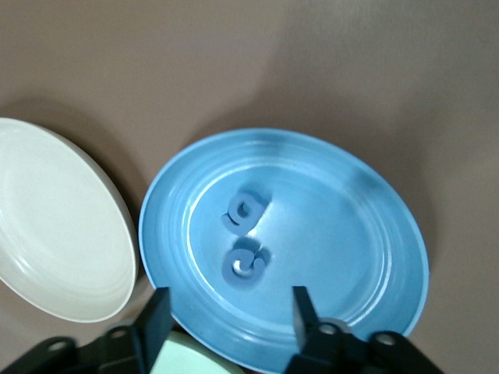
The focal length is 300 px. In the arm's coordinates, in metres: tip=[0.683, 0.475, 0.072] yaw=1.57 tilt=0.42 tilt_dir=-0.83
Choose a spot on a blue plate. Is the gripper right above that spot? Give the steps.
Blue plate: pixel (255, 213)
Going straight down, the gripper lands at: (265, 234)
Offset right in the picture ≈ -0.005 m
Offset up in the picture ≈ 0.021 m
Picture right, in the arm's axes = (cos(yaw), sin(yaw)) = (cos(1.57), sin(1.57)) = (0.001, 1.000)
Picture up, in the arm's axes = (-sin(yaw), cos(yaw)) = (-1.000, 0.001)
Move = offset right · picture right + offset up · picture up = -0.005 · (0.001, 1.000) + 0.021 · (-1.000, 0.001) = (-0.021, -0.005) m
Target = tip + move = (0.683, 0.475) + (-0.021, -0.005) = (0.662, 0.470) m
Distance to move = √((-0.021)² + (-0.005)²) = 0.022 m
Lined up (within 0.02 m)? 0.022 ≥ 0.02, so no
